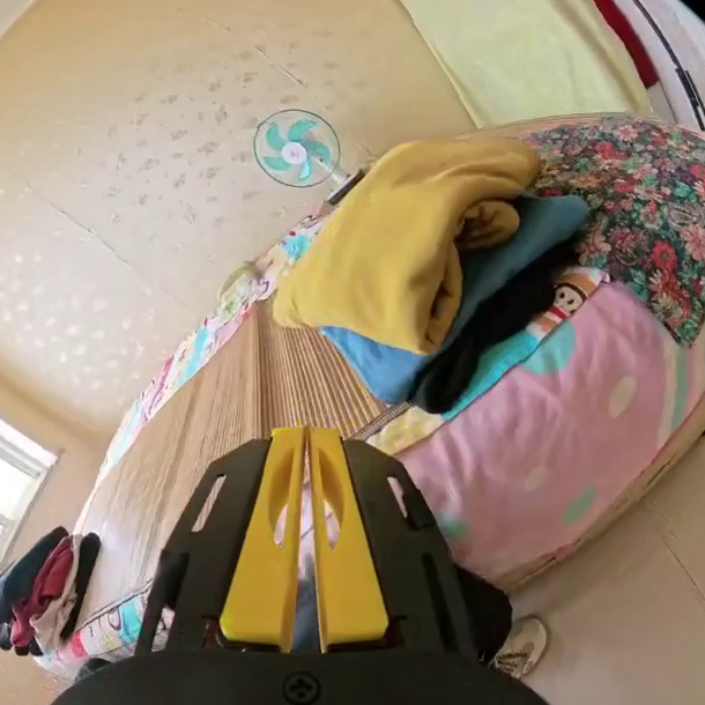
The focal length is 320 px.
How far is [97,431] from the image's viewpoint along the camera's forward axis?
1.77 m

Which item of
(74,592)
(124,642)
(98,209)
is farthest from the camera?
(98,209)

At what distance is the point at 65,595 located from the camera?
43.3cm

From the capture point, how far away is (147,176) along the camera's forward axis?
1.27m

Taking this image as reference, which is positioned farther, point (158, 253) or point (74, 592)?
point (158, 253)

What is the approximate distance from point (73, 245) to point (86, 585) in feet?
5.35

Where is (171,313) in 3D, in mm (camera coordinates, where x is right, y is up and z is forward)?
(-952, 250, 1590)

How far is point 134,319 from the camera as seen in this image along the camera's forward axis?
1.55 m

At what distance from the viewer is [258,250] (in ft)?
5.12

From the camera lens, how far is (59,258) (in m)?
1.29

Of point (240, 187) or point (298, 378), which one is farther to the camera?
point (240, 187)

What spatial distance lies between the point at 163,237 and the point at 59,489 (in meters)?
1.62

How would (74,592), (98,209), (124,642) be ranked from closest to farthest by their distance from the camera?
(124,642), (74,592), (98,209)

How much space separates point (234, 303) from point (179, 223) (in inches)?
22.37

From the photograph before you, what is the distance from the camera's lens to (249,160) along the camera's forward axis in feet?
4.47

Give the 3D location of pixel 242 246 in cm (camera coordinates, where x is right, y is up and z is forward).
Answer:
(-52.0, 54.1, 153.7)

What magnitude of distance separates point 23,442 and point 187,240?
66.97 inches

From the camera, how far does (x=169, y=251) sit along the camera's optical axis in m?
1.46

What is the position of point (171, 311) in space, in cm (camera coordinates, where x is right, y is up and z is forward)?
(-94.9, 26.2, 158.5)

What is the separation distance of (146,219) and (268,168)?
662 millimetres

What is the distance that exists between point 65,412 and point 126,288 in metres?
1.06

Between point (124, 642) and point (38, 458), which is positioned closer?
point (124, 642)

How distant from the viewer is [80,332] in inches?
58.53
